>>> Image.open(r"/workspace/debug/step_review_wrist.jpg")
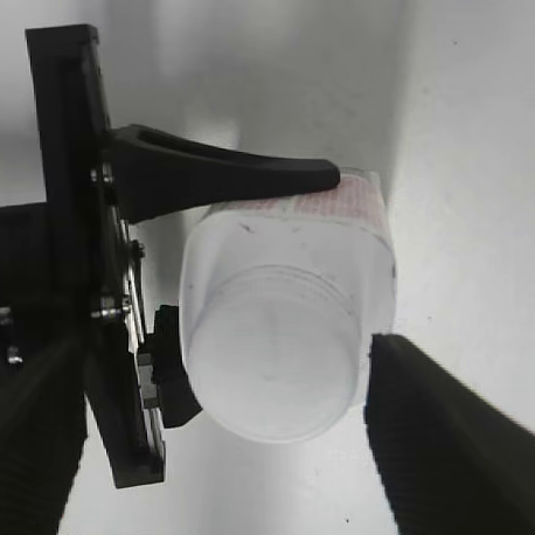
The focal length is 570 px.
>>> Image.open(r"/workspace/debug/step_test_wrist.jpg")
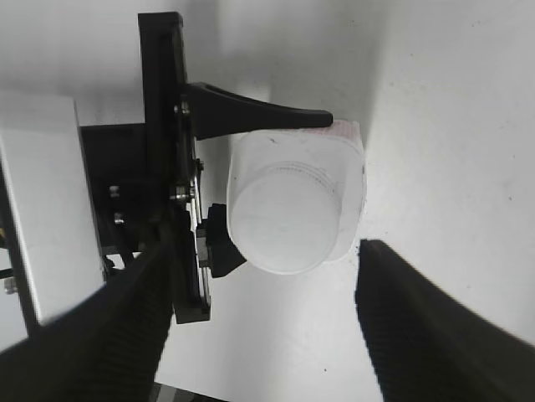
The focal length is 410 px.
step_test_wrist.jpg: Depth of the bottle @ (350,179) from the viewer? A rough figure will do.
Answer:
16 cm
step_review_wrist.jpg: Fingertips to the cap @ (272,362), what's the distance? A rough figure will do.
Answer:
1 cm
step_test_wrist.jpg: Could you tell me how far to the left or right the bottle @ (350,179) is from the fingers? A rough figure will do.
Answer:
right by 3 cm
